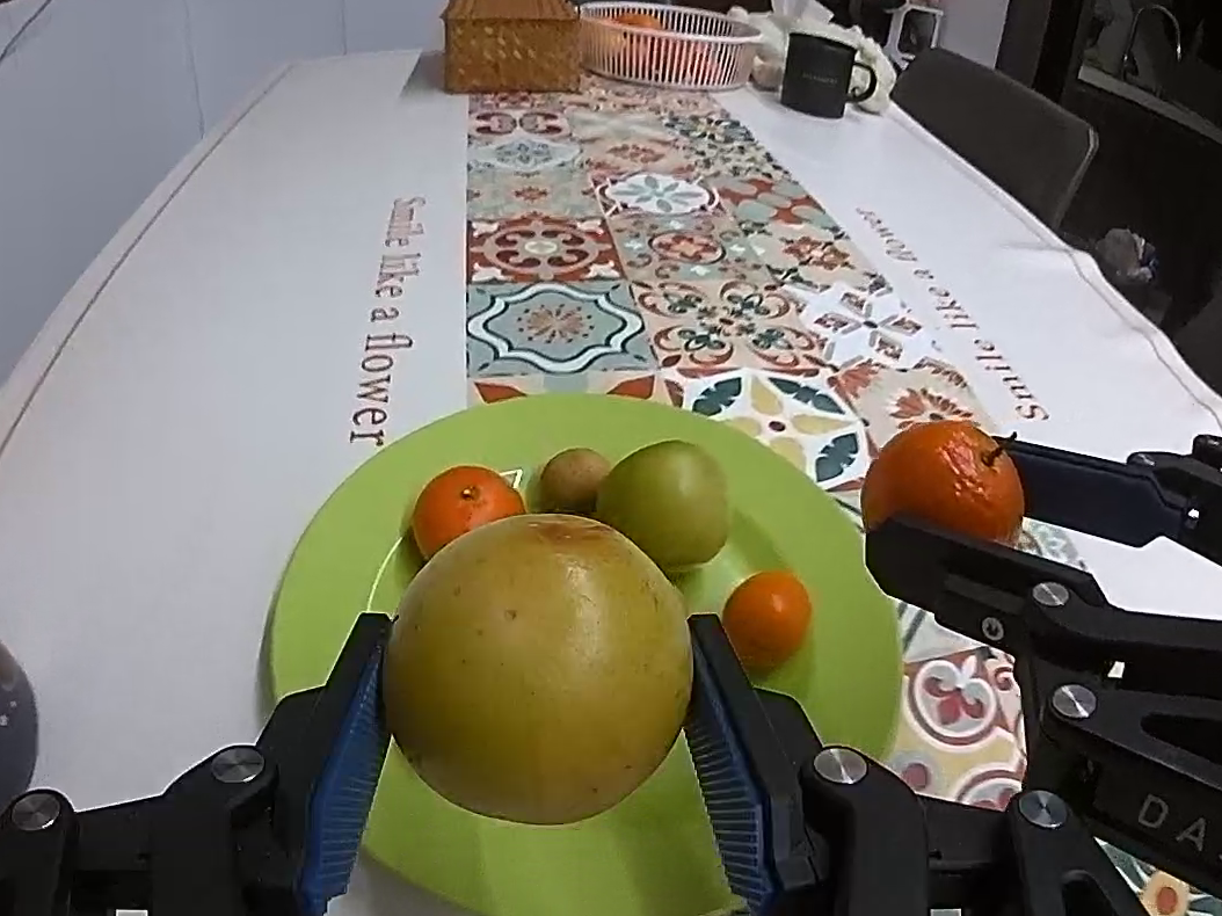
Operator: Suppose the robot spins its wrist half a turn around the camera's viewing axis. Would the large yellow-green round fruit located at x=542, y=658 then appear left or right of the black mug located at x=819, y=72?
Robot: right
Operator: When grasped by the same hand, would the large yellow-green round fruit located at x=542, y=658 stick out less far from the fingers than the black mug?
Robot: yes
Operator: After img = np.flipud(img), which side of the black mug is the large yellow-green round fruit located at x=542, y=658 on, right or left?
Robot: left
Operator: When sorting by increasing size, is it an error if the black mug comes later than the large yellow-green round fruit located at x=542, y=658?
Robot: no
